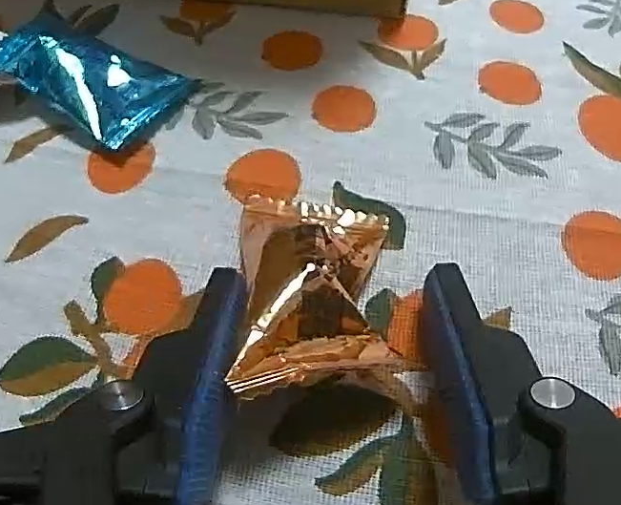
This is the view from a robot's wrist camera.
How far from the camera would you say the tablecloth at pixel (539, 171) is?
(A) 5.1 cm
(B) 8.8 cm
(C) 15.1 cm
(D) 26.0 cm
C
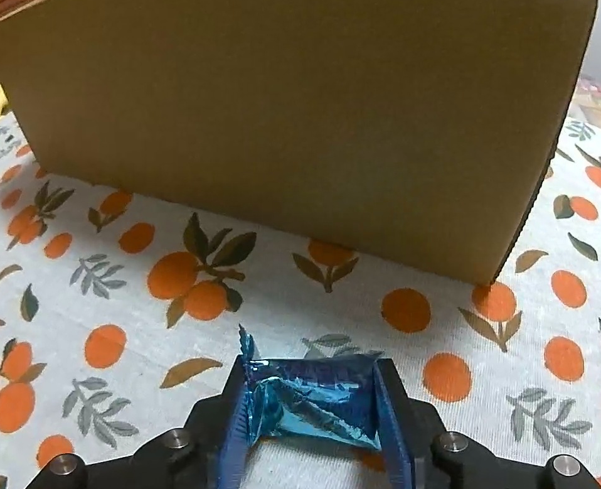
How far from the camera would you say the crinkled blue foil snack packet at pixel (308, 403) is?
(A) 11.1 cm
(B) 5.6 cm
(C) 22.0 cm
A
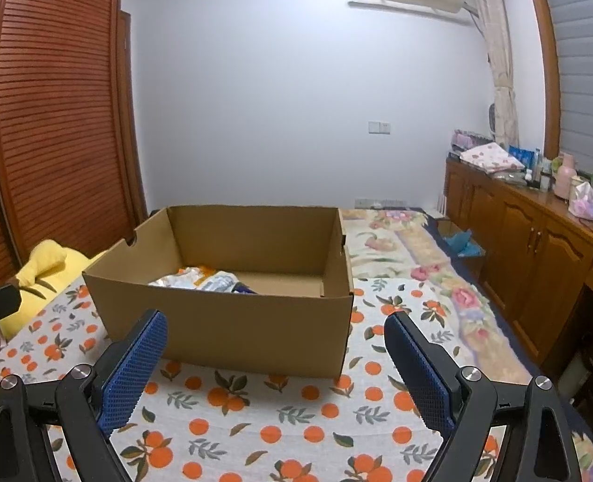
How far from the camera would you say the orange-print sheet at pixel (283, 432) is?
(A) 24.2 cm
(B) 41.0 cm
A
